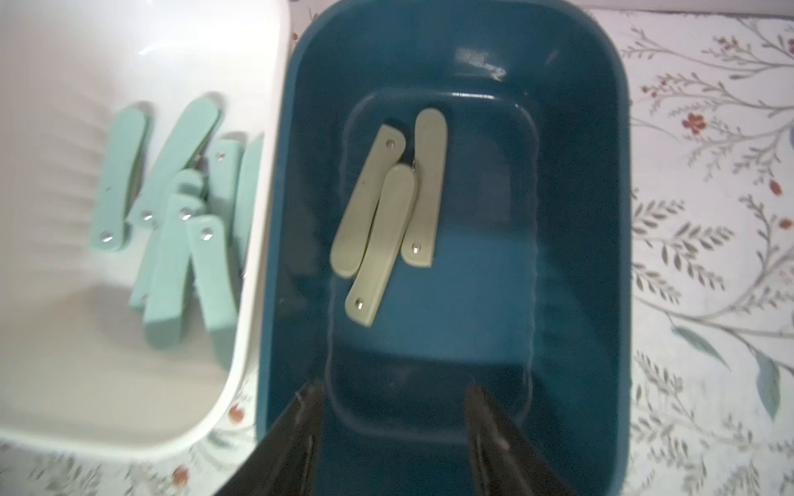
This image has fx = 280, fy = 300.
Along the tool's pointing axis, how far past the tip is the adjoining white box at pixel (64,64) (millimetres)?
140 millimetres along the approach axis.
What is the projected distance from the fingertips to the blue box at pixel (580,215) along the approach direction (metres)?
Still 0.081 metres.
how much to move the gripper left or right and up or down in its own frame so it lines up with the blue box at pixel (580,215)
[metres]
The in-plane displacement from the gripper axis to the blue box at pixel (580,215) amounts to 0.101 metres to the right and 0.032 metres up.
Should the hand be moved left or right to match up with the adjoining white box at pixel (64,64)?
Left for the adjoining white box at pixel (64,64).
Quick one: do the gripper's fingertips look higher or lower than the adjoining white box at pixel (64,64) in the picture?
The gripper's fingertips are lower in the picture.
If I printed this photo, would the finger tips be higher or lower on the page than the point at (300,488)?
In the photo, the finger tips appear higher than the point at (300,488).
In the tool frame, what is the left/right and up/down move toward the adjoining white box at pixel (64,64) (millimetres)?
Move the gripper 211 millimetres to the left and 104 millimetres up.
